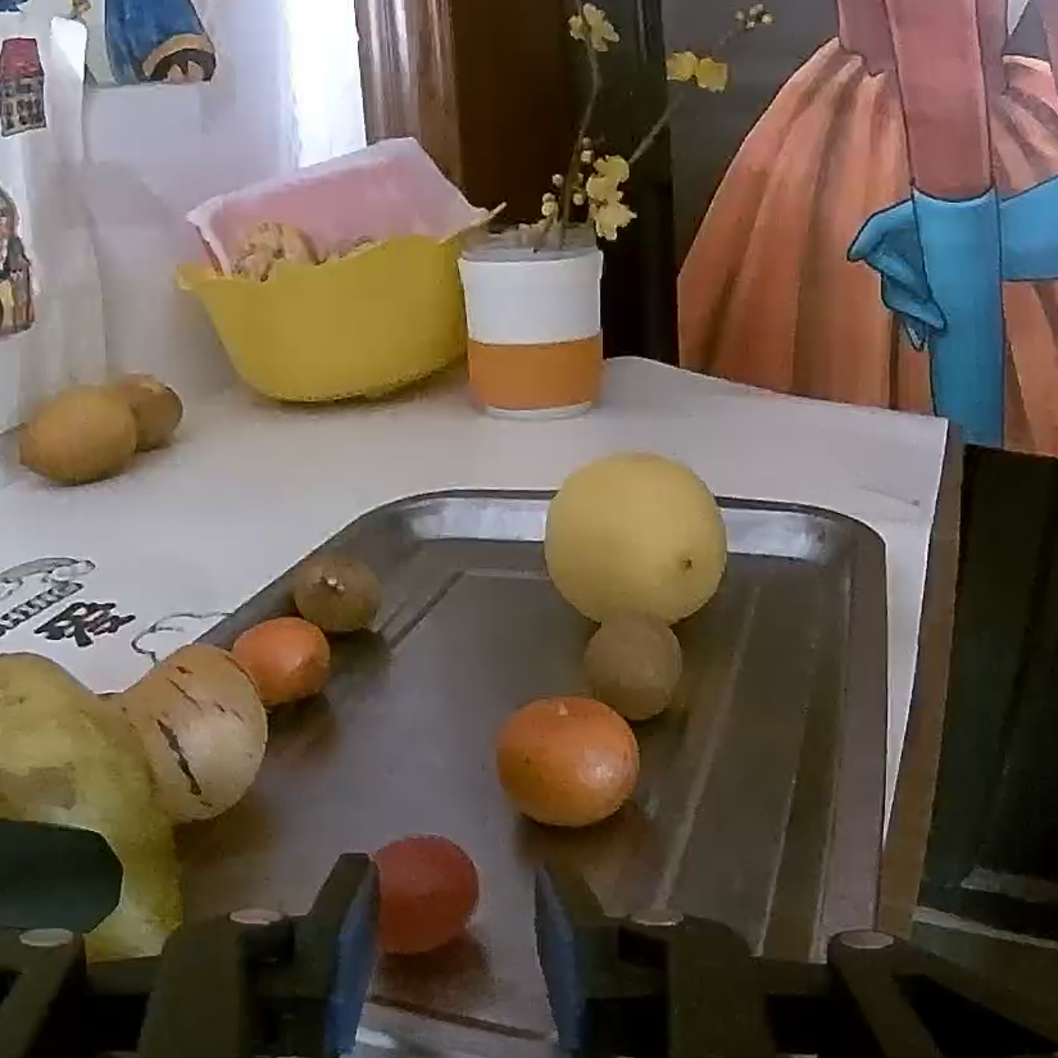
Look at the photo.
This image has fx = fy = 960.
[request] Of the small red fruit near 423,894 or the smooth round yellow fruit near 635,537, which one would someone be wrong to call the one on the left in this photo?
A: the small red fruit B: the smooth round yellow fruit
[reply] B
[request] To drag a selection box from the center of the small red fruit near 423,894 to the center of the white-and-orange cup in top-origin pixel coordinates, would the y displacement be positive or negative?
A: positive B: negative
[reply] B
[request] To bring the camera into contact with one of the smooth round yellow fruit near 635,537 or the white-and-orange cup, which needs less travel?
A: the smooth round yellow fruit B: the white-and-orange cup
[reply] A
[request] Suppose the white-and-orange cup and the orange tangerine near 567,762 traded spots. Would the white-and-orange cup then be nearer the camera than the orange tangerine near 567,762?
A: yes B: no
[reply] A
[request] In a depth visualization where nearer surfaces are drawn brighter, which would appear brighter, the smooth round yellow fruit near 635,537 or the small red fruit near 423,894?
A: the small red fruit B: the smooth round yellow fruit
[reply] A
